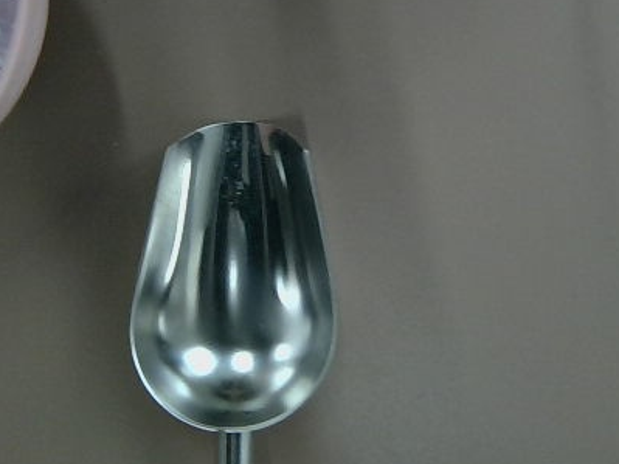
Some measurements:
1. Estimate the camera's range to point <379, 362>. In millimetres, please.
391
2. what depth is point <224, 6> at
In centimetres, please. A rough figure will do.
36
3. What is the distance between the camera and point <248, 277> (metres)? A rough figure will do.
0.35
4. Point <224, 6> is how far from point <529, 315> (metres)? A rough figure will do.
0.23
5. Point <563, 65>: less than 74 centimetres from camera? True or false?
True
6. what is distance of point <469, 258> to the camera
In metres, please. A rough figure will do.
0.38
